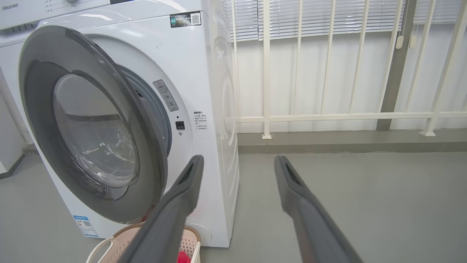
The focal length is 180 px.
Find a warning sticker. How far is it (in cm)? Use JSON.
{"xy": [159, 84], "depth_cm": 43.1}
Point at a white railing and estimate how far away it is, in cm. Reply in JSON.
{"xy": [265, 119], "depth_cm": 119.0}
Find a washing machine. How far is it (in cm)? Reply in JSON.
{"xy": [117, 77], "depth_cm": 29.6}
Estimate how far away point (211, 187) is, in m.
0.493
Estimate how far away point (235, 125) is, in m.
0.762
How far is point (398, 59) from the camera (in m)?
1.047
